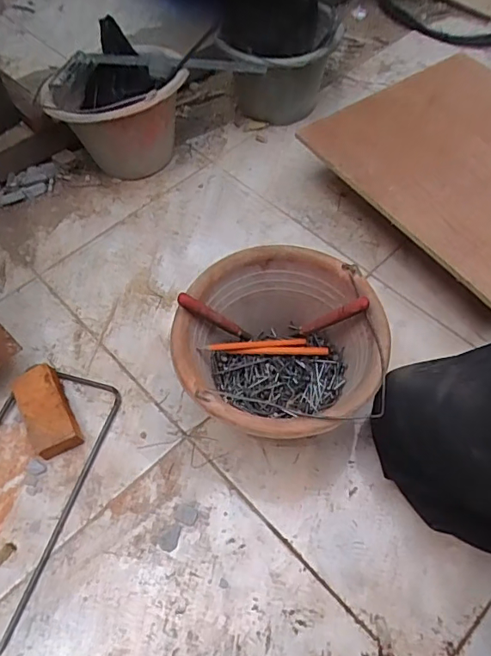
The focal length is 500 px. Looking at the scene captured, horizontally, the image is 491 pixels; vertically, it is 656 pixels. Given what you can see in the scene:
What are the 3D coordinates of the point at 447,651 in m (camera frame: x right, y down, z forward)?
(0.223, 0.356, 0.553)

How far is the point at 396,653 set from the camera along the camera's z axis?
55.4cm

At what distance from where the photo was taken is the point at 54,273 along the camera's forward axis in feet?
2.790

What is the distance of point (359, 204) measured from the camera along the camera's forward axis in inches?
34.46

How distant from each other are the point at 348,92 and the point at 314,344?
700mm

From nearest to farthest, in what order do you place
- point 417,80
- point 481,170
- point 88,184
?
point 481,170 < point 417,80 < point 88,184

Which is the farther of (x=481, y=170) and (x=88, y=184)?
(x=88, y=184)

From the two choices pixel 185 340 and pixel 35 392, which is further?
pixel 35 392

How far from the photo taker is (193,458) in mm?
679

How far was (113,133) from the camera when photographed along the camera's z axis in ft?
2.787

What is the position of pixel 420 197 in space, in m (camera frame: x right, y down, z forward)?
(0.266, -0.198, 0.757)

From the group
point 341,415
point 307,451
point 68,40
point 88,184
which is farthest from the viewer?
point 68,40

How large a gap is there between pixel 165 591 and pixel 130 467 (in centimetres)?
16.0

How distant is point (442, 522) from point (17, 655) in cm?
49.7

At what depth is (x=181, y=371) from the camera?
570 millimetres

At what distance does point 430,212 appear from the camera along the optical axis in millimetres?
733

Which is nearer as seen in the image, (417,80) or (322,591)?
(322,591)

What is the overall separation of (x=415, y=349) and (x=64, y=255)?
60.7cm

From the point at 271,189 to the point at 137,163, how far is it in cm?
25.2

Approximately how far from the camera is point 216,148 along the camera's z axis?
1.004m

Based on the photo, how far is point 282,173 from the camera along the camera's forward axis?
957mm

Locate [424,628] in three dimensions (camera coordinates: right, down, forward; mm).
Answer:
(202, 339, 566)

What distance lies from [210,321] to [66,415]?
0.232m
